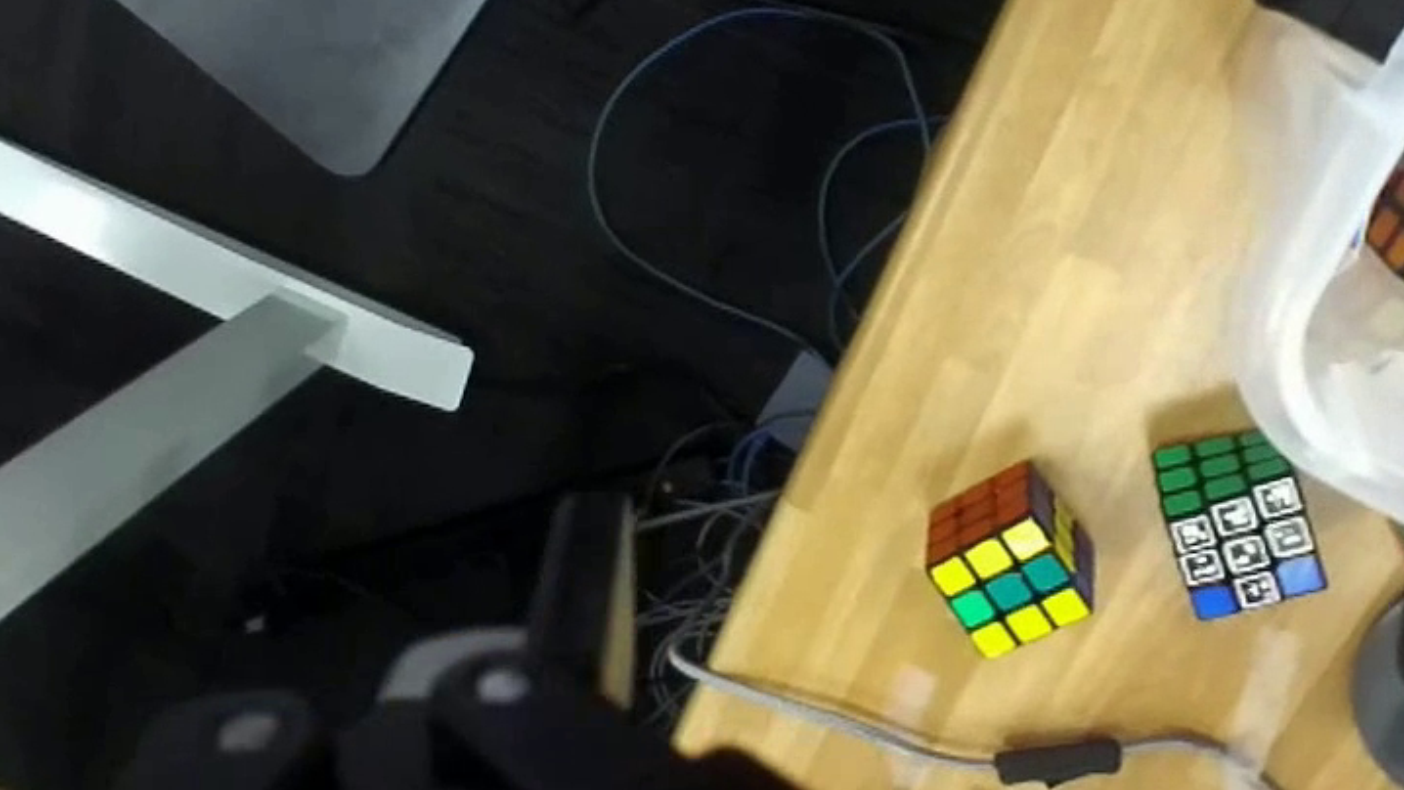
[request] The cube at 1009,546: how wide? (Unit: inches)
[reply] 2.6 inches
